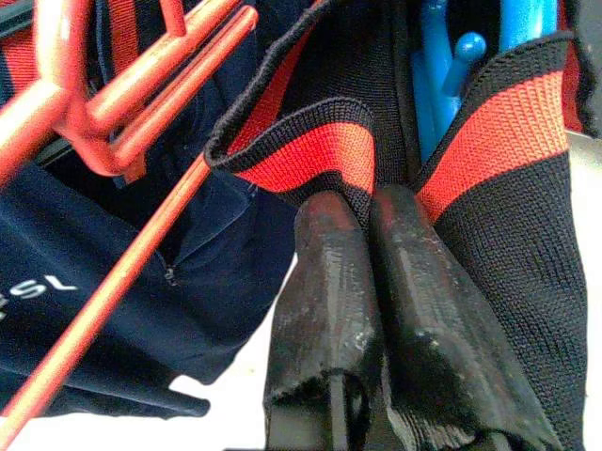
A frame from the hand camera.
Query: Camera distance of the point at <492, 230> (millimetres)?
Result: 85 mm
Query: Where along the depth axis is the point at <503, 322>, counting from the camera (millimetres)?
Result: 79 mm
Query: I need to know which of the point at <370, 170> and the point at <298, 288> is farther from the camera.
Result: the point at <370, 170>
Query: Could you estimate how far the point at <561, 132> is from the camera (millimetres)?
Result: 78 mm
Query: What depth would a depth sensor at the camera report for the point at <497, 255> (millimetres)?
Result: 84 mm
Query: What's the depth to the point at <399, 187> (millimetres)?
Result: 91 mm
